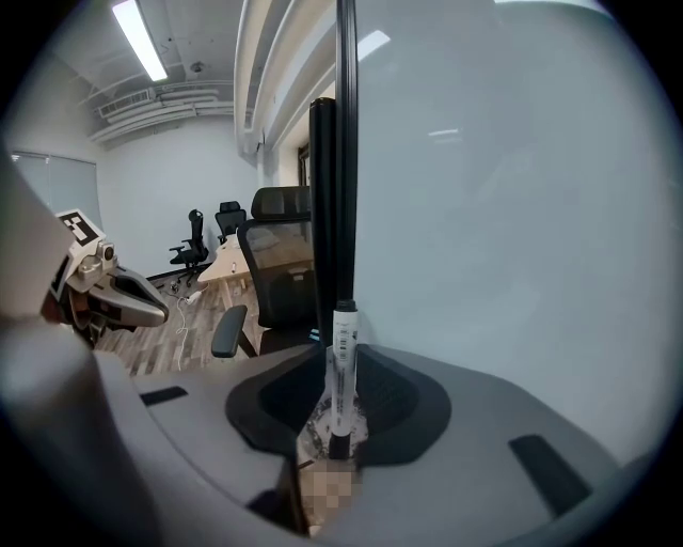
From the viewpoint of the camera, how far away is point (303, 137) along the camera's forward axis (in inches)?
57.87

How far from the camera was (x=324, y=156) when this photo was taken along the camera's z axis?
9.2cm

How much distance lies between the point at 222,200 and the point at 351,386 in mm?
3119

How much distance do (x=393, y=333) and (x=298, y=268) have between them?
811 mm

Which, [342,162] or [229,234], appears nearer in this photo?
[342,162]

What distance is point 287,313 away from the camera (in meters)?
0.866

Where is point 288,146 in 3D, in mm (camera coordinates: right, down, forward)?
(-684, -1561, 1728)

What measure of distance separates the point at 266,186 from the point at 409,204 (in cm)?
292.7

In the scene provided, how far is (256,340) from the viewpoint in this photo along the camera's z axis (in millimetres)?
1215

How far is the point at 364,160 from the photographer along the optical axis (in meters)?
0.077

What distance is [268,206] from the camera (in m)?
0.703

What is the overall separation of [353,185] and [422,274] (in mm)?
62

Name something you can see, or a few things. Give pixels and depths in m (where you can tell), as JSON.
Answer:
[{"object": "marker", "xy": [343, 362], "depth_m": 0.104}, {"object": "whiteboard", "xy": [513, 215]}]

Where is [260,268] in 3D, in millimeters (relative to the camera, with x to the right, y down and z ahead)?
(-413, 2, 771)

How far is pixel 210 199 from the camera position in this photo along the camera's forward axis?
2.071 m

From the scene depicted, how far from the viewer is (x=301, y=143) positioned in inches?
65.33

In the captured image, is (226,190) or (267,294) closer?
(267,294)

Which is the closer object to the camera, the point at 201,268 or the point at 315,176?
the point at 315,176
